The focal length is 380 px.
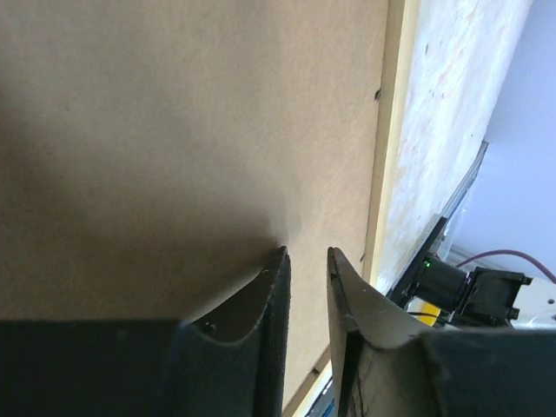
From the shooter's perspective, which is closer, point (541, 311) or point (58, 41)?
point (58, 41)

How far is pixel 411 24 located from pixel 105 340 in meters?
0.175

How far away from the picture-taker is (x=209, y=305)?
0.433 ft

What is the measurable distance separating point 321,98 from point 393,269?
1.027 ft

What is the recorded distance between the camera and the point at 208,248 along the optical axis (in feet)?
0.392

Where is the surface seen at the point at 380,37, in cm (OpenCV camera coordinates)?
(4.3, -7.1, 15.3)

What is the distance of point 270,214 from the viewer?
13.9cm

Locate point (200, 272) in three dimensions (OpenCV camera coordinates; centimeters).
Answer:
(-2.4, 2.0, 12.1)

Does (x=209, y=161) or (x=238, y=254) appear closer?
(x=209, y=161)

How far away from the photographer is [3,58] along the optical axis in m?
0.062

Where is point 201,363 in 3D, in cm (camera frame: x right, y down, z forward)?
(-0.6, 1.3, 3.2)

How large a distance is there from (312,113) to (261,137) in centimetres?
2.7

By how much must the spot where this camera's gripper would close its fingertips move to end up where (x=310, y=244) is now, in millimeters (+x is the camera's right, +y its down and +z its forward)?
(3, -2, 27)

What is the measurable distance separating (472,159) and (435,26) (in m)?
0.440

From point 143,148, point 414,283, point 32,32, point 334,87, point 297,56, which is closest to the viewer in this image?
point 32,32

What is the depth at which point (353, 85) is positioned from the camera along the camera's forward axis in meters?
0.151

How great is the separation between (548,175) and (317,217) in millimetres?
651

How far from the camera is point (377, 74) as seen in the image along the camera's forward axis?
0.538ft

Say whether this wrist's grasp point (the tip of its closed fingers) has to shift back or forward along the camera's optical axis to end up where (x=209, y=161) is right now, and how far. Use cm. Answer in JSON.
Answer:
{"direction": "back", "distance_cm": 4.3}

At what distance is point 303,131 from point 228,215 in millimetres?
42

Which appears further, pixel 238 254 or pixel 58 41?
pixel 238 254

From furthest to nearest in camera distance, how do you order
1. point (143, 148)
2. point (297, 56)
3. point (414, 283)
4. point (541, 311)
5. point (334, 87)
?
point (414, 283), point (541, 311), point (334, 87), point (297, 56), point (143, 148)

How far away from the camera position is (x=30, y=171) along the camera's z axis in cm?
7.2

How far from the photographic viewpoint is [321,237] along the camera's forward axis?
0.184m

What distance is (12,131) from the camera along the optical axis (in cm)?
6.7

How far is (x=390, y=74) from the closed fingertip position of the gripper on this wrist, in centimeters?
9.0

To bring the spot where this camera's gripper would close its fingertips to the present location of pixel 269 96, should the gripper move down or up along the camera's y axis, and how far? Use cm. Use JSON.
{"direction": "up", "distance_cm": 5.3}
